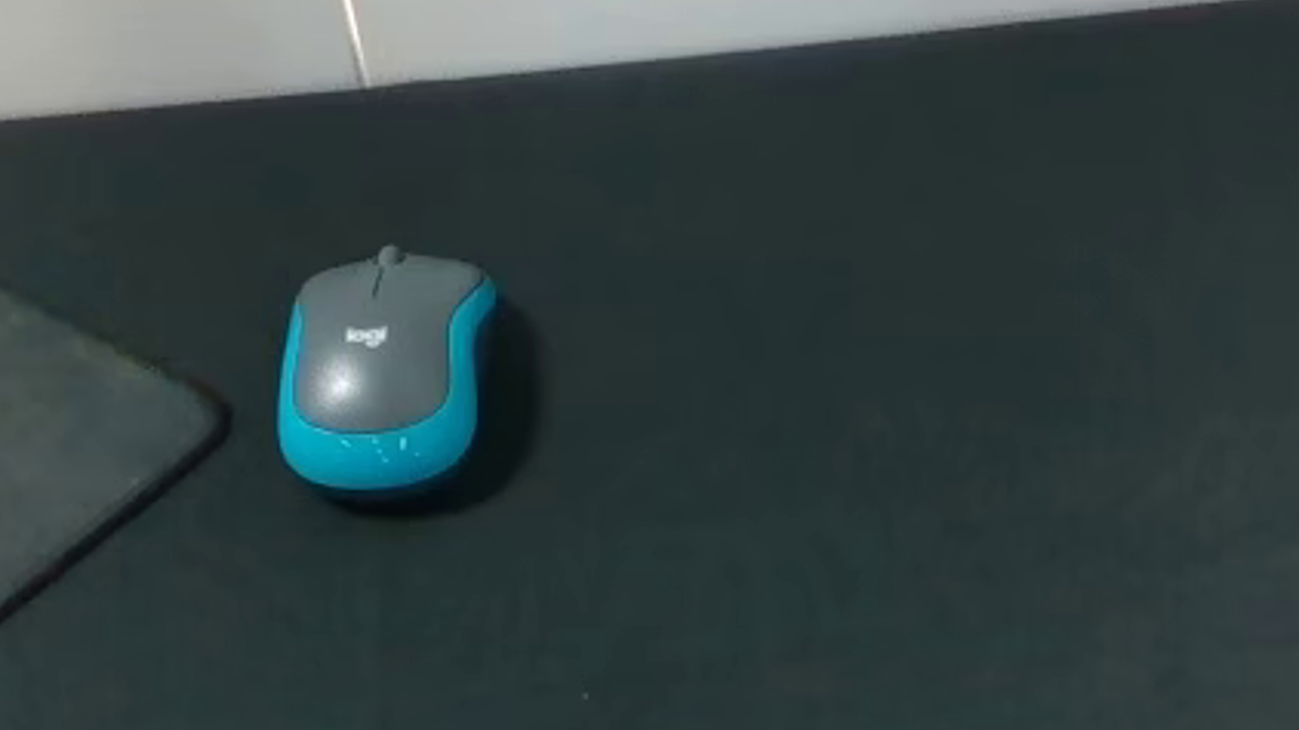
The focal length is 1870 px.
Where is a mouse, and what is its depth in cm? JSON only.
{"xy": [386, 334], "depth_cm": 50.1}
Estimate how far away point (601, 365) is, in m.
0.541
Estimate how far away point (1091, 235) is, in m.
0.565
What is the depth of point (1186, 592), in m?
0.465
